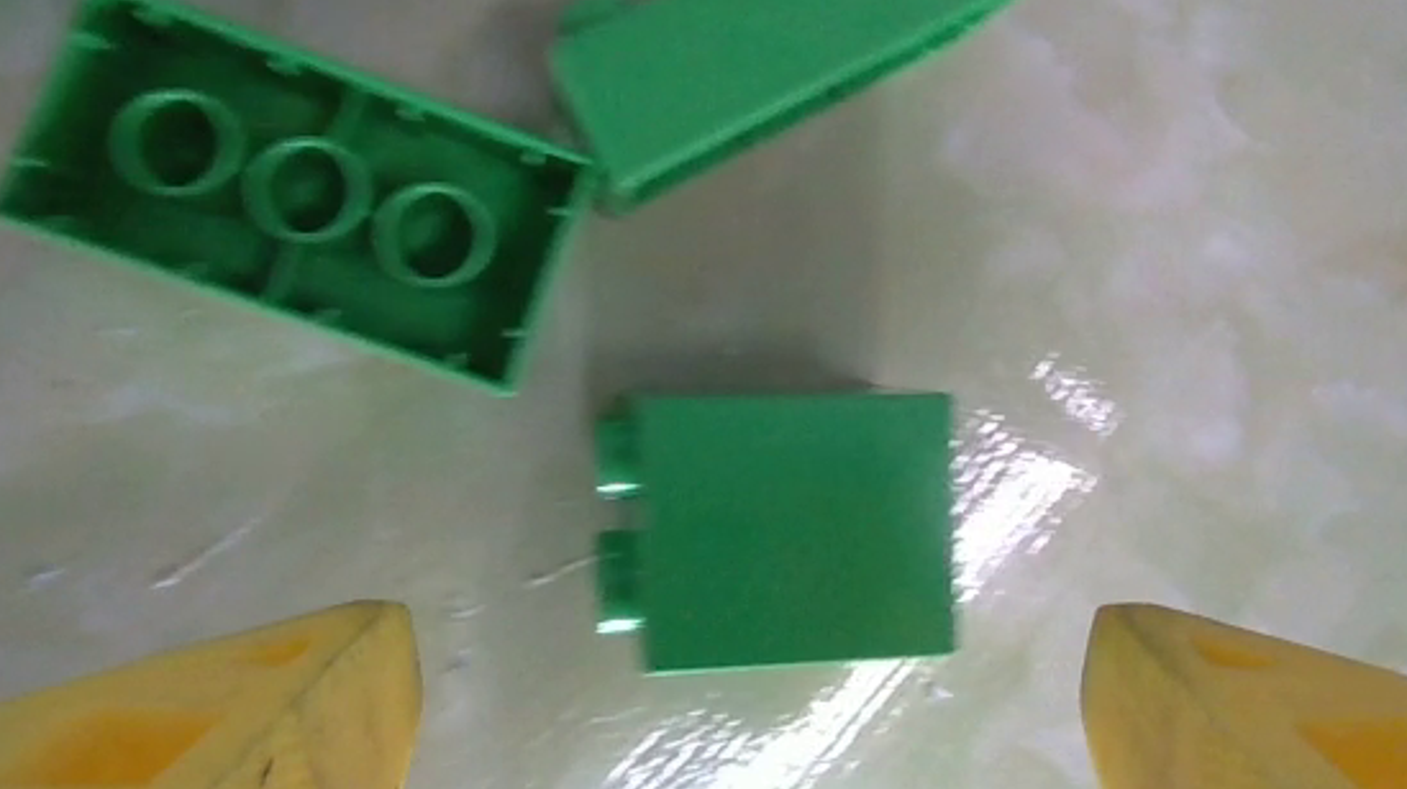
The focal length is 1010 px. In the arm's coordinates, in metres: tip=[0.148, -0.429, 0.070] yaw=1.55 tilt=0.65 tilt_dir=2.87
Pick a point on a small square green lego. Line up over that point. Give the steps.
Small square green lego: at (790, 531)
Spot straight below the gripper: (713, 553)
Gap right in the picture ≈ 0.009 m
Gap up in the picture ≈ 0.002 m
Picture right, in the arm's axes = (cos(yaw), sin(yaw)) = (cos(1.55), sin(1.55)) = (0.021, 1.000)
Picture up, in the arm's axes = (-sin(yaw), cos(yaw)) = (-1.000, 0.021)
Move = gap right × picture right + gap up × picture up = 0.009 × (0.021, 1.000) + 0.002 × (-1.000, 0.021) = (-0.002, 0.009) m
New position = tip + move = (0.148, -0.429) + (-0.002, 0.009) = (0.146, -0.420) m
Length of the move = √((-0.002)² + 0.009²) = 0.009 m
Lined up to begin with (within 0.02 m)? 0.009 < 0.02, so yes
